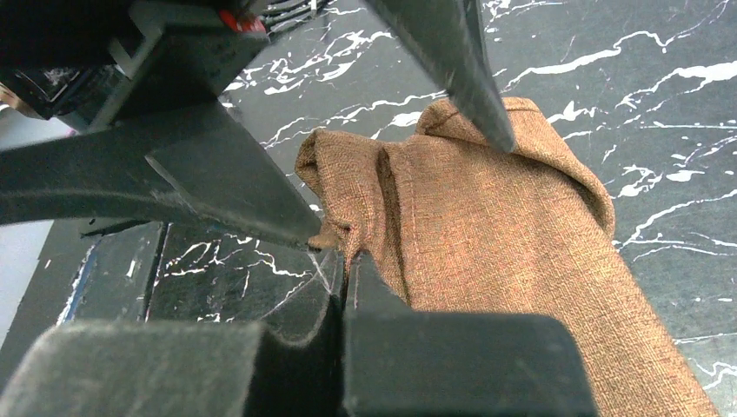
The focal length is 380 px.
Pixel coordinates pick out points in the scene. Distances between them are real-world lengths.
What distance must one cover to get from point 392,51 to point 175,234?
0.210 m

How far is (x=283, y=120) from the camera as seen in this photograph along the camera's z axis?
0.955 ft

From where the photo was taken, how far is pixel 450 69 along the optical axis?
0.090 metres

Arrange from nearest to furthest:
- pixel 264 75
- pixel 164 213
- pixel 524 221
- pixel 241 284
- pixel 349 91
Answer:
pixel 164 213 → pixel 524 221 → pixel 241 284 → pixel 349 91 → pixel 264 75

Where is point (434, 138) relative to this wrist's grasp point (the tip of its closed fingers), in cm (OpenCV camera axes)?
(4.0, -5.4, 3.7)

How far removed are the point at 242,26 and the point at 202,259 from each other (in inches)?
6.48

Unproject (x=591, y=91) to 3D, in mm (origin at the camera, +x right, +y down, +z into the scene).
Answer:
(126, -68, 211)

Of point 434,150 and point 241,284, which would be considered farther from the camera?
point 241,284

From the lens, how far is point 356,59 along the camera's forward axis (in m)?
0.299

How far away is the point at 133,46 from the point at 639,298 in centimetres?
18.9

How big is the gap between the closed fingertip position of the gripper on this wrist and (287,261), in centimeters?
8.4

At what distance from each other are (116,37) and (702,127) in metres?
0.246

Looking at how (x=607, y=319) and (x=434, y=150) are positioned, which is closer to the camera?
(x=607, y=319)

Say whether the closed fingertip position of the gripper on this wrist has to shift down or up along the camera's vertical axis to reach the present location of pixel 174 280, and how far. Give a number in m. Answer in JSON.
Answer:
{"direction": "down", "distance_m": 0.027}

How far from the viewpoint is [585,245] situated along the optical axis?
15.2 centimetres

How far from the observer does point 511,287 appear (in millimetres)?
161

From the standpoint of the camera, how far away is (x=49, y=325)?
0.263 metres

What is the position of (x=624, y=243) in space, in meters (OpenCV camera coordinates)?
(0.114, 0.014, 0.166)

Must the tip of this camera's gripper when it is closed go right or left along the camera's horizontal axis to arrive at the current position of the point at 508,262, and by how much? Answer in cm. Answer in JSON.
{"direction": "right", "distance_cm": 6.9}

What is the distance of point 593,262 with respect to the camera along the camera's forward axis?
14.8 cm

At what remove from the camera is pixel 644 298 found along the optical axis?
0.139 metres

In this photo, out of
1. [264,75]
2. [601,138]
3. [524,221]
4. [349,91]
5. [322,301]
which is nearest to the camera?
[322,301]

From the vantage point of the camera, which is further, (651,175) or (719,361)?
(651,175)

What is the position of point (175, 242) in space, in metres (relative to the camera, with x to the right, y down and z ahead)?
(-0.135, 0.021, 0.262)

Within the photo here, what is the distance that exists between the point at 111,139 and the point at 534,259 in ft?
0.533

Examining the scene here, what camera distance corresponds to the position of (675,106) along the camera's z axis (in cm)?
19.0

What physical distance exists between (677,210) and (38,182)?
0.233 m
